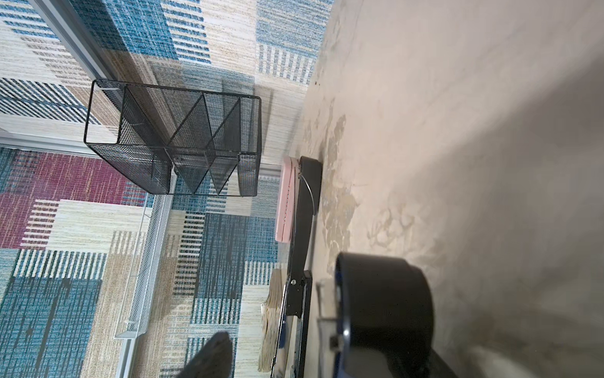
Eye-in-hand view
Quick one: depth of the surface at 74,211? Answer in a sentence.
The surface at 74,211 sits about 32.1 inches away.

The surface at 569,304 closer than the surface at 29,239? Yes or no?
Yes

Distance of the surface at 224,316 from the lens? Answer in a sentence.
Its depth is about 31.8 inches.

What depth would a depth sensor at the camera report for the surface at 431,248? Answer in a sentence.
Its depth is about 4.2 inches.

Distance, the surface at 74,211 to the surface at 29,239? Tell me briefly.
Looks like 4.8 inches.

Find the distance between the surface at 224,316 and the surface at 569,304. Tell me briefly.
34.6 inches or so.

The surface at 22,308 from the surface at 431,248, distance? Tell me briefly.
Around 41.3 inches.

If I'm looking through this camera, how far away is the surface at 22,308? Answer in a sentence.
The camera is 28.6 inches from the surface at 22,308.

